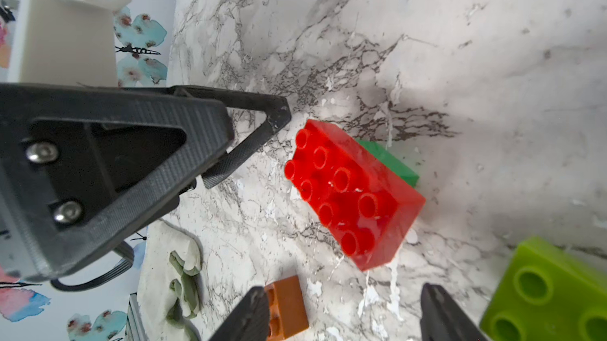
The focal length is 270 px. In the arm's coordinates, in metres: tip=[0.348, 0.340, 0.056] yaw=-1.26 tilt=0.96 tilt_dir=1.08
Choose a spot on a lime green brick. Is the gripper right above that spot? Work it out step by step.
Lime green brick: at (565, 318)
Going straight down, the gripper lands at: (413, 276)
Gap right in the picture ≈ 0.059 m
Gap up in the picture ≈ 0.004 m
Picture right, in the arm's axes = (cos(yaw), sin(yaw)) = (cos(-1.26), sin(-1.26)) = (0.306, -0.952)
Picture up, in the arm's axes = (-sin(yaw), cos(yaw)) = (0.952, 0.306)
Move = gap right × picture right + gap up × picture up = 0.059 × (0.306, -0.952) + 0.004 × (0.952, 0.306) = (0.022, -0.055) m
Goal = tip + move = (0.348, 0.340) + (0.022, -0.055) = (0.370, 0.285) m
Distance to move = √(0.022² + (-0.055)²) = 0.059 m
Lined up (within 0.02 m)? 0.059 ≥ 0.02, so no
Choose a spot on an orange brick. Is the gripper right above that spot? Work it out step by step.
Orange brick: at (285, 297)
Going straight down, the gripper lands at: (413, 276)
Gap right in the picture ≈ -0.087 m
Gap up in the picture ≈ -0.027 m
Picture right, in the arm's axes = (cos(yaw), sin(yaw)) = (cos(-1.26), sin(-1.26)) = (0.306, -0.952)
Picture up, in the arm's axes = (-sin(yaw), cos(yaw)) = (0.952, 0.306)
Move = gap right × picture right + gap up × picture up = -0.087 × (0.306, -0.952) + (-0.027) × (0.952, 0.306) = (-0.052, 0.075) m
Goal = tip + move = (0.348, 0.340) + (-0.052, 0.075) = (0.296, 0.415) m
Distance to move = √((-0.052)² + 0.075²) = 0.091 m
Lined up (within 0.02 m)? 0.091 ≥ 0.02, so no
